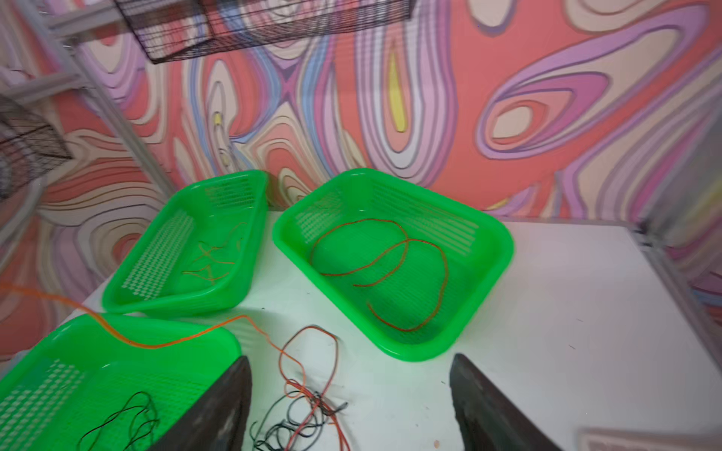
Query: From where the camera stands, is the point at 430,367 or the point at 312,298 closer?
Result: I'd say the point at 430,367.
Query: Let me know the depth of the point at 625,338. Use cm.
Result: It's 33.9cm away.
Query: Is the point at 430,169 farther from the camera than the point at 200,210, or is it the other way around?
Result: That's the point at 200,210.
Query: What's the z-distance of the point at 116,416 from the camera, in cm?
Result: Close to 38.4cm.
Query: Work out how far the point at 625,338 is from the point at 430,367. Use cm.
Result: I'd say 26.0cm.
